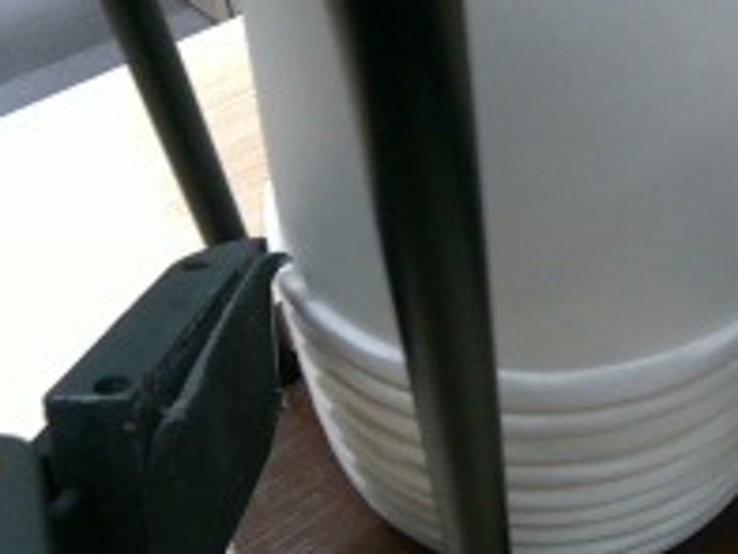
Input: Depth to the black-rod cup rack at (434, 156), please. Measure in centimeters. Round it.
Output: Around 4cm.
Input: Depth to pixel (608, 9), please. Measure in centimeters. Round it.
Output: Around 5cm.
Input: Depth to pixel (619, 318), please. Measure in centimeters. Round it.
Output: Around 7cm.
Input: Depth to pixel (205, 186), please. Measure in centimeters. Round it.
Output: Around 12cm.
